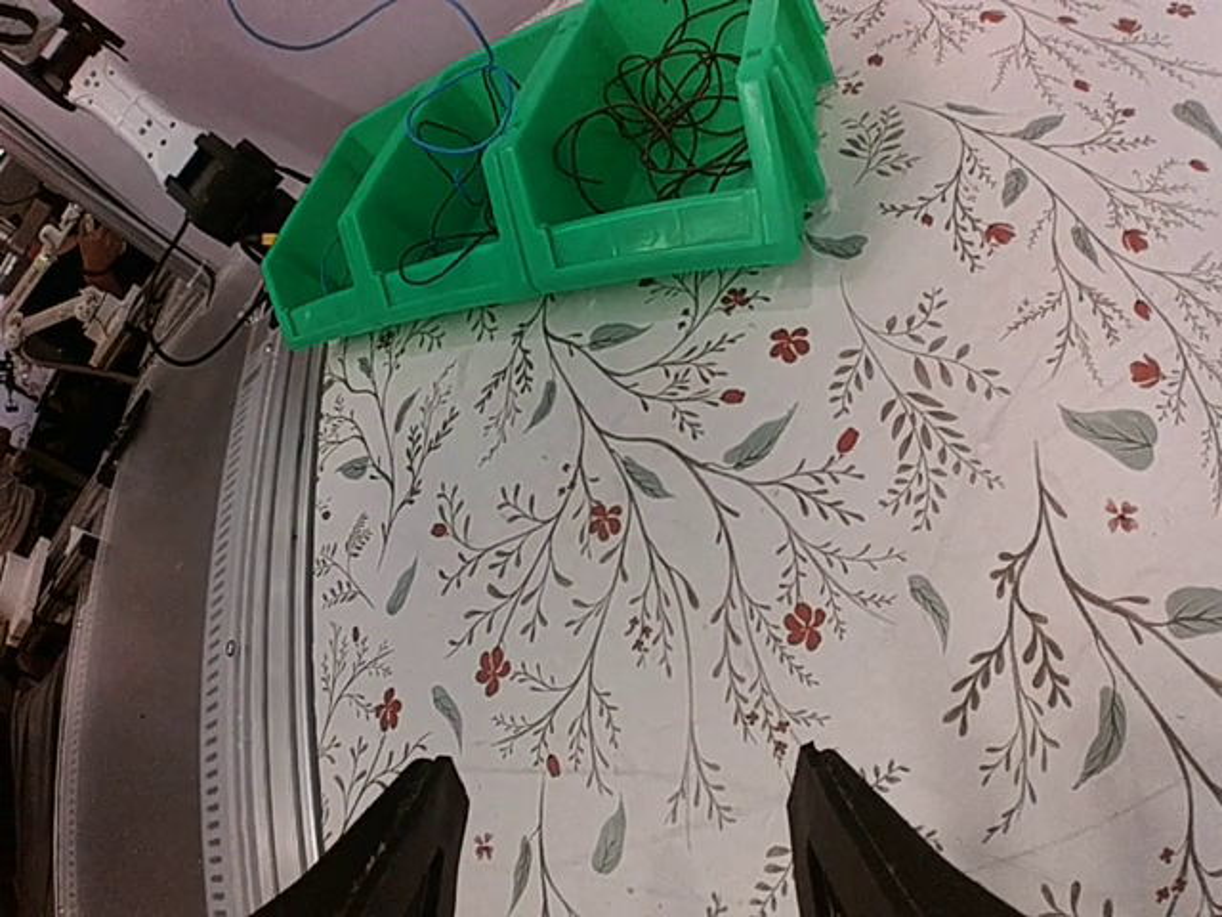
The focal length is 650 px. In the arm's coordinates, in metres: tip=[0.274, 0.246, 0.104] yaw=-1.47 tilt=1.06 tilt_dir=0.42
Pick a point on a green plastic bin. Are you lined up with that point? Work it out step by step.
Green plastic bin: pixel (745, 224)
Where the gripper would land if lowered straight down: (793, 782)
Gap right in the image ≈ 0.021 m (measured in the arm's xy plane; from this camera angle, the point appears left of the landing spot)
Gap up in the image ≈ 0.181 m
Image right, in the arm's axes = (cos(yaw), sin(yaw)) = (cos(-1.47), sin(-1.47)) = (0.101, -0.995)
Image up, in the arm's axes = (-sin(yaw), cos(yaw)) = (0.995, 0.101)
Move = gap right × image right + gap up × image up = 0.021 × (0.101, -0.995) + 0.181 × (0.995, 0.101) = (0.182, -0.003) m
Goal = tip + move = (0.274, 0.246) + (0.182, -0.003) = (0.456, 0.243) m
Distance to move = √(0.182² + (-0.003)²) = 0.182 m
Lined up (within 0.02 m)? 0.182 ≥ 0.02, so no
